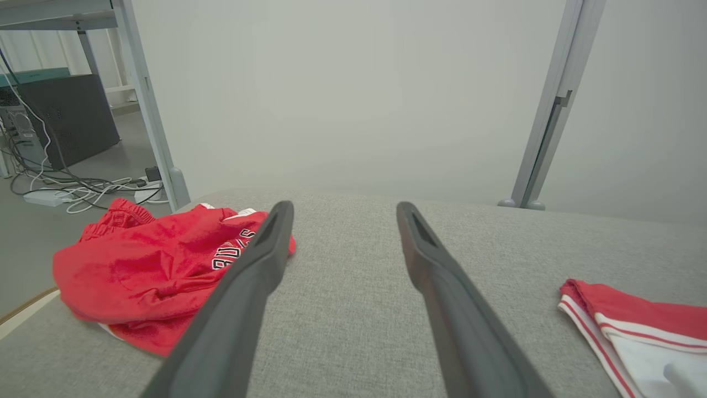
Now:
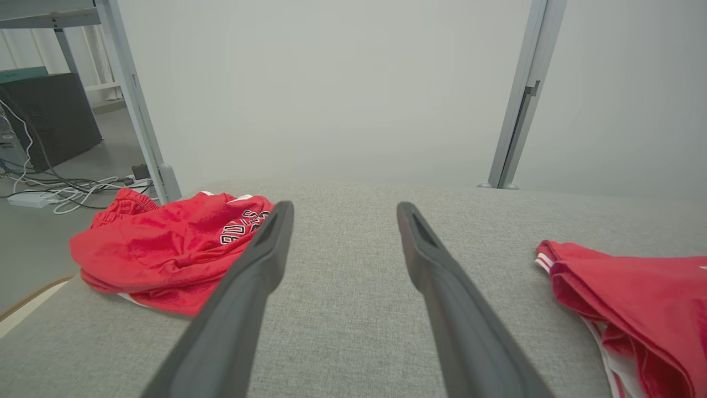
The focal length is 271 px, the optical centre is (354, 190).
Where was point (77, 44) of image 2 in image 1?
[100, 46]
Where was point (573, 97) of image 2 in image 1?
[608, 109]
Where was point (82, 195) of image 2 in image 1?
[95, 196]
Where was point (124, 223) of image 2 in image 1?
[114, 237]
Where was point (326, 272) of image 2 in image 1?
[329, 308]
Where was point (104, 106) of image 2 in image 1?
[123, 107]
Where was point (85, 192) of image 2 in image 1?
[98, 192]
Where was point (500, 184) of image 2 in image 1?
[524, 202]
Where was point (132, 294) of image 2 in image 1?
[110, 325]
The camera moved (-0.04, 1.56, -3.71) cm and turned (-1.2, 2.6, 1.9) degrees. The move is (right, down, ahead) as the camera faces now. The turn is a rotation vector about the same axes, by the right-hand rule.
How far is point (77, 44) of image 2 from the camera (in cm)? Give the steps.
Same point in image 1: (100, 46)
Lens distortion: too large to triangulate
Estimated depth: about 229.9 cm
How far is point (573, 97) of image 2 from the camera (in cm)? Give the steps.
Same point in image 1: (608, 109)
Lens distortion: too large to triangulate
Estimated depth: about 60.7 cm
